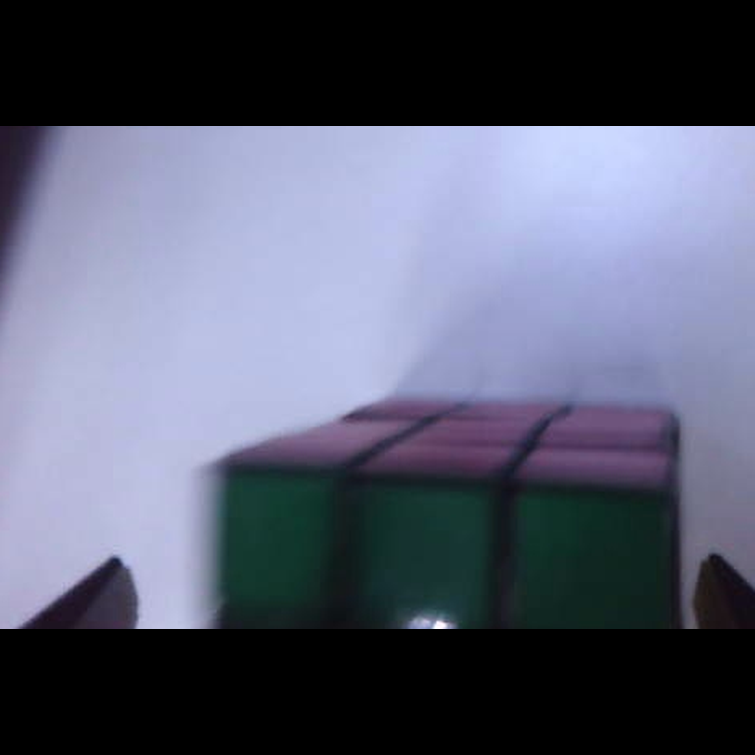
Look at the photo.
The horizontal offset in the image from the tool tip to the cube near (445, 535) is 0.2 in right.
